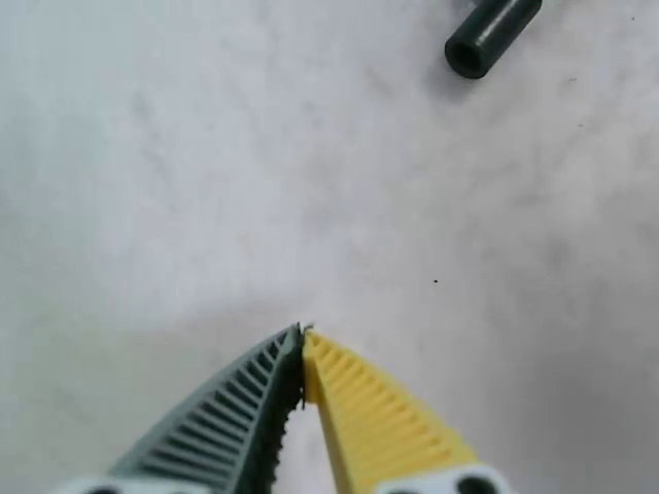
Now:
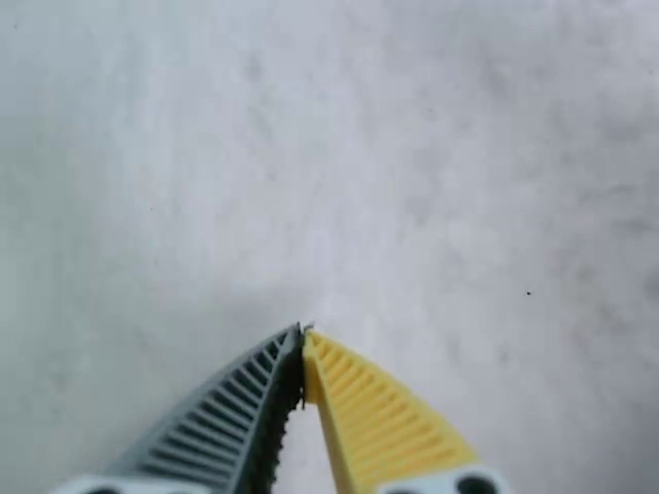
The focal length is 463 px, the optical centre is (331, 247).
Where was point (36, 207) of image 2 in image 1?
out of view
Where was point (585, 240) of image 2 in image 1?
[483, 221]
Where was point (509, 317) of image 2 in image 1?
[422, 307]
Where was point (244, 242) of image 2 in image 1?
[155, 279]
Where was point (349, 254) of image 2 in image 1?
[261, 273]
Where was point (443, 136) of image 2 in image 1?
[335, 145]
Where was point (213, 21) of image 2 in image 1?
[98, 70]
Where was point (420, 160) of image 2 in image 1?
[317, 171]
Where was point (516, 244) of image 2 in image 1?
[419, 236]
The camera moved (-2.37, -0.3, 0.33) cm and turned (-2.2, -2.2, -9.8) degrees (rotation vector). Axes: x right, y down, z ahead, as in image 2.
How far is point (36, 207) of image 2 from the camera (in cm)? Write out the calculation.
Same point in image 1: out of view, so can't triangulate
Depth: about 15.4 cm
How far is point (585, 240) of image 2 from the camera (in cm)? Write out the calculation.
Same point in image 1: (483, 221)
Lens distortion: small
Without the rotation = (483, 221) rotated by (2.2, 2.2, 9.8) degrees = (507, 231)
Disparity in x = 507 - 585 = -78 px
Pixels from centre = 507 - 331 = 176 px
Depth = (focal length * move right - pixels from centre * move ahead) / disparity = (463 * (-2.37) - 176 * 0.33) / (-78) = (-1097.31 - 58.08) / (-78) = -1155.39 / (-78) = 14.8 cm
